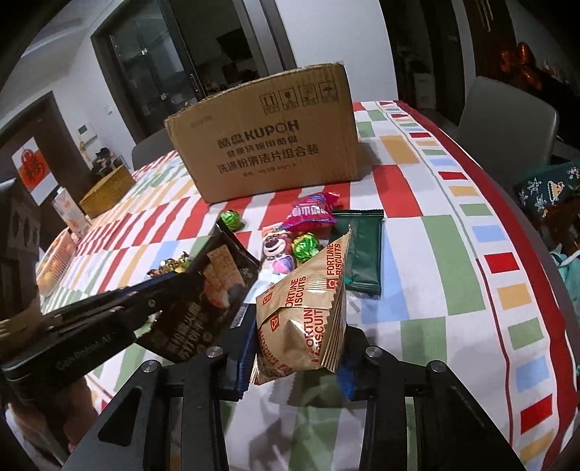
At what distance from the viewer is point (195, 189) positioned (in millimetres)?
396

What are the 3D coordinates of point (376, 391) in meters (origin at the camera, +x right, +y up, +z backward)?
(0.026, -0.045, -0.056)

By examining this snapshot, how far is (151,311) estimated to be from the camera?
10.9 centimetres

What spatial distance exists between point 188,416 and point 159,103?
2128 millimetres

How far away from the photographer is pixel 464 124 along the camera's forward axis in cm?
50.9

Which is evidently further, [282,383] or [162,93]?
[162,93]

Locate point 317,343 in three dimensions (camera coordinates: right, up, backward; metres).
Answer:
(0.009, -0.033, -0.074)

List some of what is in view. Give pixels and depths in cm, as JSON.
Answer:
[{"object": "golden foil biscuit bag", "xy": [308, 307], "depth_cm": 8.4}]

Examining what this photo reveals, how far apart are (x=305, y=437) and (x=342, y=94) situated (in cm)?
29.6

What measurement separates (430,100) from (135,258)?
3776 mm

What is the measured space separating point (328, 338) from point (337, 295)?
0.018 m

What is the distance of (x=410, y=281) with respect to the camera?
0.537 feet

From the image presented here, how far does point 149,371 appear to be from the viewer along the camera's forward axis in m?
0.060

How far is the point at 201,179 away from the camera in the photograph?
0.289 m

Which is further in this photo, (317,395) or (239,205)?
(239,205)

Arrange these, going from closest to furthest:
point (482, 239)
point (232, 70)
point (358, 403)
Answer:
point (358, 403), point (482, 239), point (232, 70)

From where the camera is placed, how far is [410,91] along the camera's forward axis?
2.330 m

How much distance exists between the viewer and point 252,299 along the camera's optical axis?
19.1 centimetres
